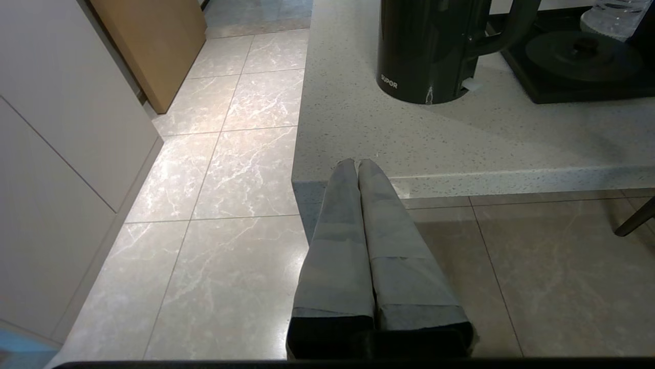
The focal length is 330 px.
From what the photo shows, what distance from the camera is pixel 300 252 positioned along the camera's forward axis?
1316mm

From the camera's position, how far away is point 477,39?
1.316ft

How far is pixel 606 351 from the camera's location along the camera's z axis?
999 millimetres

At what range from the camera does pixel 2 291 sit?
3.245 ft

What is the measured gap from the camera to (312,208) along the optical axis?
41.5cm

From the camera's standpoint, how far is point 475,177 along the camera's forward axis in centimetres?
37.5

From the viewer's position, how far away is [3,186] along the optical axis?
0.997m
